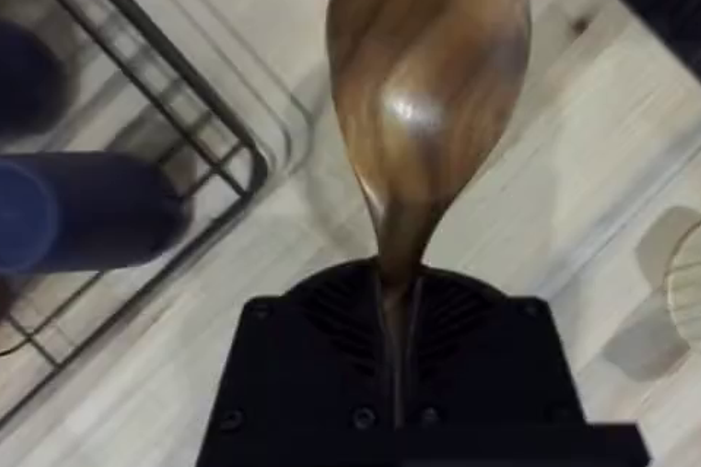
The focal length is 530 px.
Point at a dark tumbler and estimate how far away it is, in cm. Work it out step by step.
Location: (56, 209)
Opposite edges: (61, 154), (66, 271)
Size in pixels = sqrt((66 - 61)^2 + (271 - 154)^2) = 117 px
Real size: about 5.6 cm
Distance = focal length * real size / size in pixels = 530 * 5.6 / 117 = 25.4 cm
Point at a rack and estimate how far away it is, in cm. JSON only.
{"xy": [216, 110], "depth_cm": 25.6}
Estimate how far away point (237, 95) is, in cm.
34.4
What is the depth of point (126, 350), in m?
0.362
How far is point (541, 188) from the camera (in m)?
0.349
